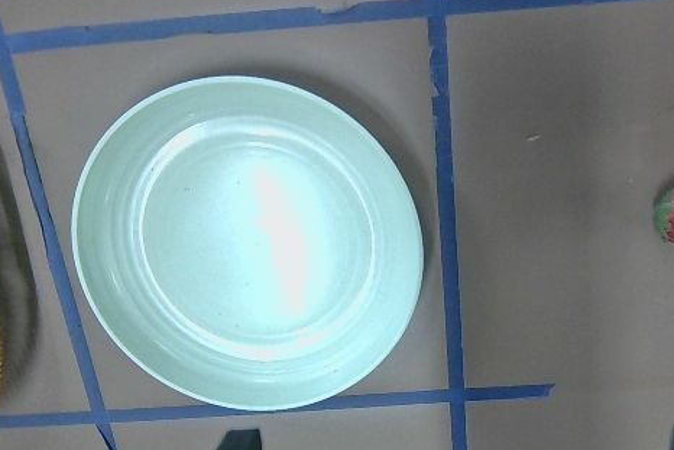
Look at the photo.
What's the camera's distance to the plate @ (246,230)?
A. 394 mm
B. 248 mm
A
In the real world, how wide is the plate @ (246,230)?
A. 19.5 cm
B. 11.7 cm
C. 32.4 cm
A
